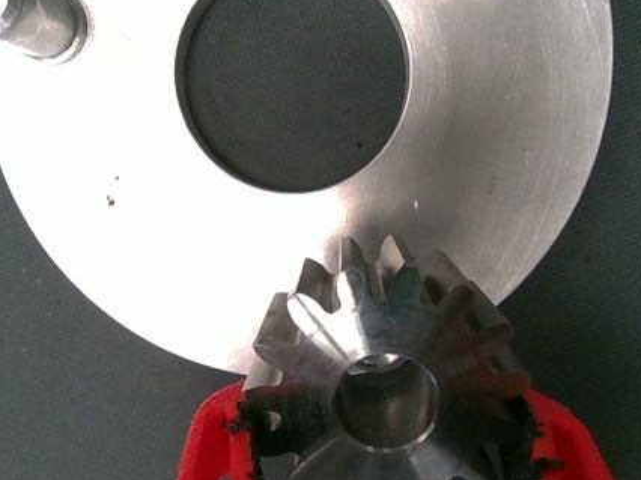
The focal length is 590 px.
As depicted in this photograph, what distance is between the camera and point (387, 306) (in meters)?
0.082

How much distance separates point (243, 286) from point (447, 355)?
64 mm

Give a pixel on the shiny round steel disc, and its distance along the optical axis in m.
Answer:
[131, 243], 0.134 m

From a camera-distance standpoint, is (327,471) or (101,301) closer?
(327,471)

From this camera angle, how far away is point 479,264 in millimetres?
134

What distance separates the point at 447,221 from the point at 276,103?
4.7cm

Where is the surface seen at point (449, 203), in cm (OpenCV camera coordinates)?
(2.9, -0.8, 13.3)

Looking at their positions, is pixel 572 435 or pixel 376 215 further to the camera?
pixel 376 215

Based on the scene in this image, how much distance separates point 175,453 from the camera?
0.473ft

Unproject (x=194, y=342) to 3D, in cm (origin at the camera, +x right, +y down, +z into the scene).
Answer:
(-2.9, 2.4, 13.7)

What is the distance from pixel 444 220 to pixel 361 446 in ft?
0.211

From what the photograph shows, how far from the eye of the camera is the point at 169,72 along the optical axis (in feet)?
0.427

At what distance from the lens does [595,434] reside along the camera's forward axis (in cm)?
14.4

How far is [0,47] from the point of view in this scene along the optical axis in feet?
0.425

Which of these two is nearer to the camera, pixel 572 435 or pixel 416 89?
pixel 572 435

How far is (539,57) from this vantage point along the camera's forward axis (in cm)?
12.8

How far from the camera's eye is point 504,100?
0.129 m

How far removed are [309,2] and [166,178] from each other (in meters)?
0.050
